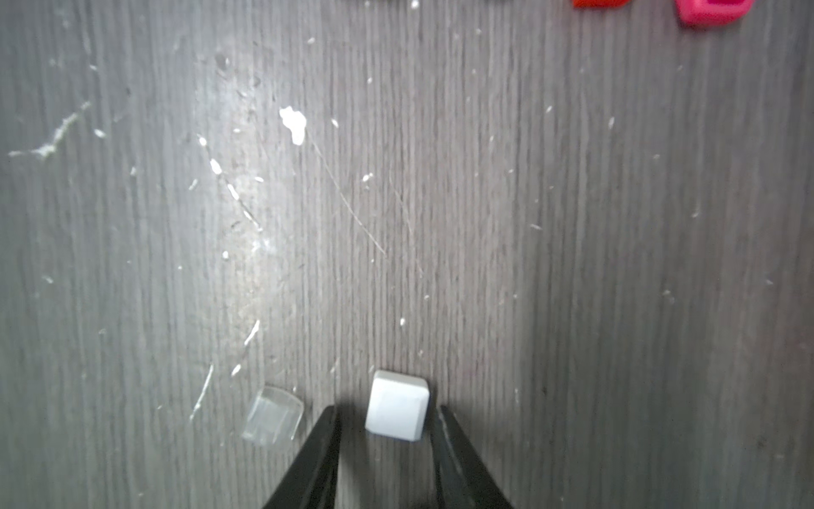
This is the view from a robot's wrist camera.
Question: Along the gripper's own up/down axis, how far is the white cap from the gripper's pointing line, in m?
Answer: 0.008 up

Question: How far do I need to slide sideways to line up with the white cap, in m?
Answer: 0.001 right

